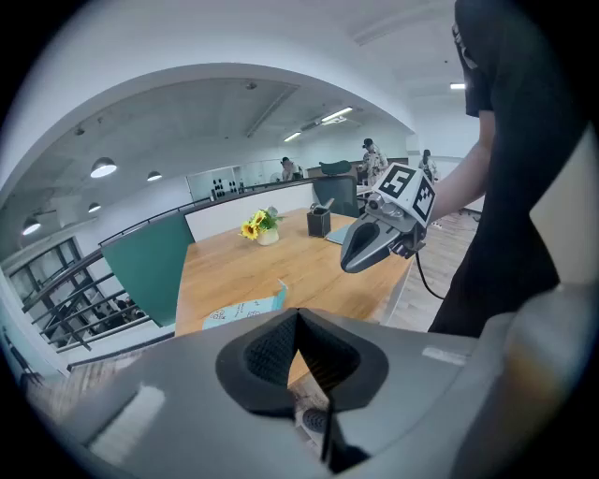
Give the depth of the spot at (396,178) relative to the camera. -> 18.7 centimetres
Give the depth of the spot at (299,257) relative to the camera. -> 55.3 centimetres
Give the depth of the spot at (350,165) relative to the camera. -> 132.1 centimetres
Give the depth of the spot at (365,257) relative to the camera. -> 20.6 centimetres
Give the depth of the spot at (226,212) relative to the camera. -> 95.0 centimetres
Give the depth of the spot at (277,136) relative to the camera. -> 555.9 centimetres
